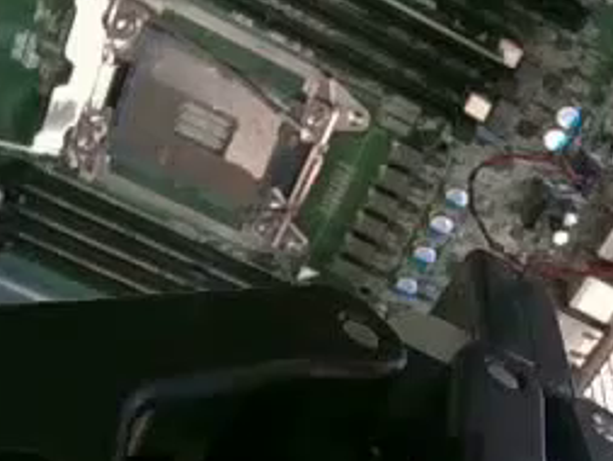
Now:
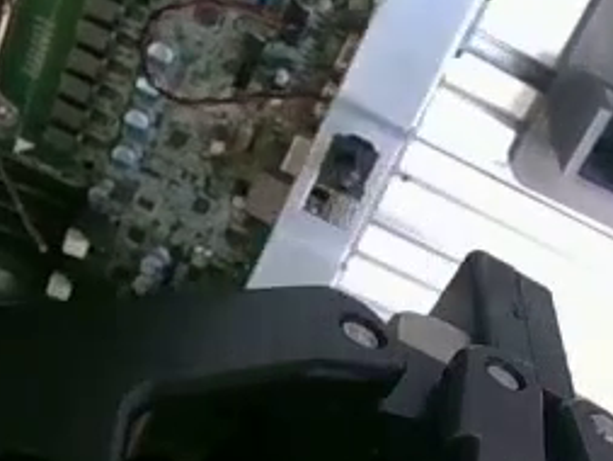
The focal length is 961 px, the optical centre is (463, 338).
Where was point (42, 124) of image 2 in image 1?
[329, 256]
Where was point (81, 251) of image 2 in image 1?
hidden
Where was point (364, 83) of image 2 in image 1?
out of view
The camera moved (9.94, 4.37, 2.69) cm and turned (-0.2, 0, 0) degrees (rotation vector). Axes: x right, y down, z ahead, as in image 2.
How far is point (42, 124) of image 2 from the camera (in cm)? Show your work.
In image 1: (329, 256)
Lens distortion: small
Corrected for the turn = (329, 256) rotated by (0.2, 0, 0) degrees = (329, 253)
Shift in x = 329 - 42 = 287 px
Pixels from centre = 329 - 463 = -134 px
Depth = (focal length × move right - pixels from centre × move ahead) / shift = (961 × 9.94 - (-134) × 2.69) / 287 = (9552.34 - (-360.46)) / 287 = 9912.8 / 287 = 34.5 cm
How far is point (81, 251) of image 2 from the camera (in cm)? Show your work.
In image 1: hidden, so can't triangulate
Estimated depth ≈ 34.7 cm
